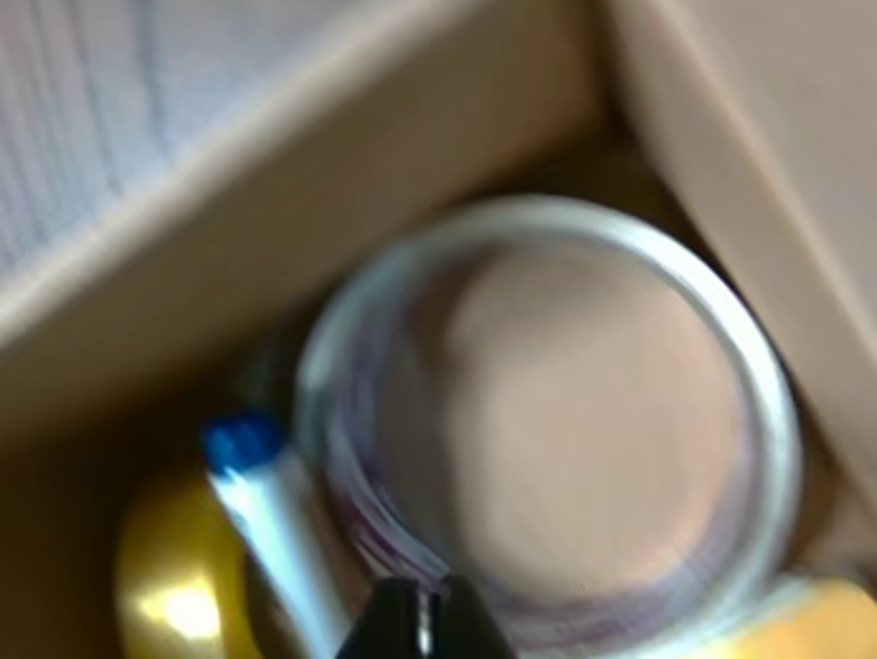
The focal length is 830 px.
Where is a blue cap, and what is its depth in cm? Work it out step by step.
Pixel: (242, 434)
Opposite edges: (207, 451), (283, 432)
Span in the image = sqrt((283 - 207)**2 + (451 - 432)**2) = 78 px
Physical span ~ 1.3 cm
Depth = focal length * physical span / span in the image = 830 * 1.3 / 78 = 13.8 cm
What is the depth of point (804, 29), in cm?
14.2
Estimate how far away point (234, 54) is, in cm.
18.4
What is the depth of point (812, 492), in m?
0.155
